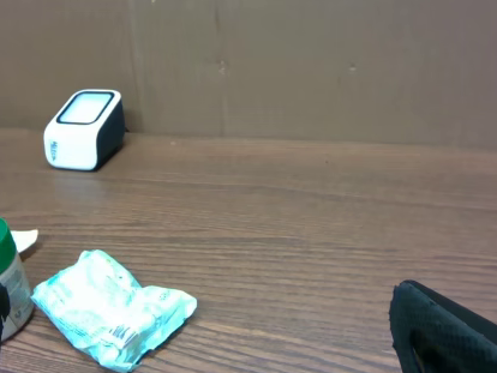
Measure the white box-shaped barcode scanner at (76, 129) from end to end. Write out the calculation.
Real size ≈ 11.7 cm
Edge pixels: (45, 129), (124, 129)
Apparent size = 124 − 45 = 79 px
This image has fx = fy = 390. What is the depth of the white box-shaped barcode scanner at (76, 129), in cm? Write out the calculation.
Distance from the camera = focal length × real size / apparent size = 390 × 11.7 / 79 = 57.8 cm
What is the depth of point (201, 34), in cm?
59.5
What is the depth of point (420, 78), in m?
0.540
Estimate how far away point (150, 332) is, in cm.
28.7
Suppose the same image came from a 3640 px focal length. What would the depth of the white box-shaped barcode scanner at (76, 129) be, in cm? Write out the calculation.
Distance from the camera = focal length × real size / apparent size = 3640 × 11.7 / 79 = 539.1 cm
